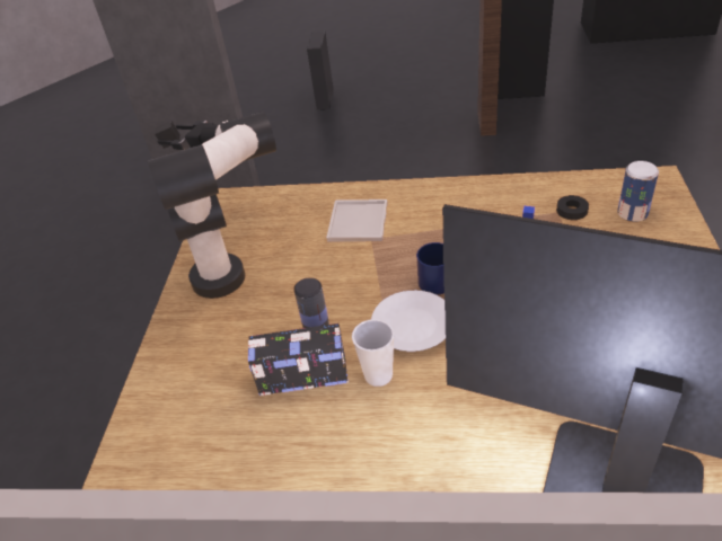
distance the can at pixel (310, 302) to the cup at pixel (379, 358): 0.174 metres
distance the plate at pixel (413, 319) to the spot at (548, 477): 0.407 metres
distance the spot at (272, 381) to the mug at pixel (431, 274): 0.382 metres
distance the spot at (641, 263) to the spot at (535, 283): 0.128 metres
distance the spot at (297, 454) to the spot at (202, 223): 0.492 metres
nearer item, the plate at pixel (413, 319) vs the cup at pixel (379, 358): the cup
the mug at pixel (431, 274) z distance from camera: 1.310 metres
measured depth of the spot at (297, 454): 1.102 metres
